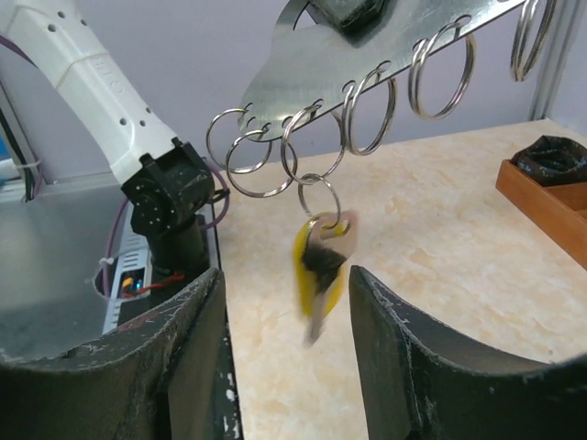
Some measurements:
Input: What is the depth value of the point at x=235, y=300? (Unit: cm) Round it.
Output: 45
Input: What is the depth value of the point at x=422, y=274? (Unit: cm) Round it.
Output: 47
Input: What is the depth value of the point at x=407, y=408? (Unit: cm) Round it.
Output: 7
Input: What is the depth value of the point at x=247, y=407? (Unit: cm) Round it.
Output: 34
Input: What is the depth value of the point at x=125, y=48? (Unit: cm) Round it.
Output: 63
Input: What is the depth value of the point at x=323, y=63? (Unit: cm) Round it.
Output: 12
